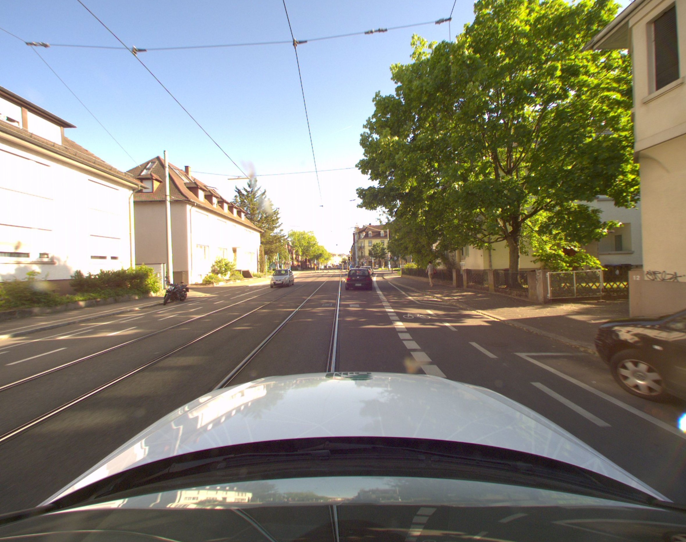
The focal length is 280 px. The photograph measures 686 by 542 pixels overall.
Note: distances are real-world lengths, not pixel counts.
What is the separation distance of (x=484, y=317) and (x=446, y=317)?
111cm

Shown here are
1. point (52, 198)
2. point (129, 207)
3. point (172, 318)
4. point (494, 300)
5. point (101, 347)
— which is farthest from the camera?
point (129, 207)

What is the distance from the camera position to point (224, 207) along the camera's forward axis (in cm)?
3498

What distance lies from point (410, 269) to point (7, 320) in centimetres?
2713

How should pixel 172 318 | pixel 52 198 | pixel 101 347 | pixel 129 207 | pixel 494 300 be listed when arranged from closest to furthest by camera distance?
pixel 101 347, pixel 172 318, pixel 494 300, pixel 52 198, pixel 129 207

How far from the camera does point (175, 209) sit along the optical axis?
24605 mm

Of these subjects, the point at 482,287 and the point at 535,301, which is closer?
the point at 535,301

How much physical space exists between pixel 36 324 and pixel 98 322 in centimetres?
173

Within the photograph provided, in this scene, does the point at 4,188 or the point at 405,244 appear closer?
the point at 4,188

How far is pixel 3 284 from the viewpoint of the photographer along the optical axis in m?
11.2

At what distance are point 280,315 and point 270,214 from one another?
43858 millimetres

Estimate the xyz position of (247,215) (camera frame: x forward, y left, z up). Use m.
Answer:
(50.53, 17.07, 9.92)

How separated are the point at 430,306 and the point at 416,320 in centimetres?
298

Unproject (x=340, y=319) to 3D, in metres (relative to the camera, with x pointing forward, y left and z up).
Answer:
(7.98, 0.06, -1.34)

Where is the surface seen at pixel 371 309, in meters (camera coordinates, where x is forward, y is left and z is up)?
(10.02, -1.03, -1.33)

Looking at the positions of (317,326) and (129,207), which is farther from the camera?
(129,207)

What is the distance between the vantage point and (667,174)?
5920 millimetres

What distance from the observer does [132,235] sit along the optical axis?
1819 centimetres

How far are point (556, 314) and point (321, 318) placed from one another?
679cm

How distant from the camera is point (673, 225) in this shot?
5.87 metres

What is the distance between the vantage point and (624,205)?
25.5 ft

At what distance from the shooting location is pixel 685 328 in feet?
9.01

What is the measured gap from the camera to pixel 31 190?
12356 millimetres
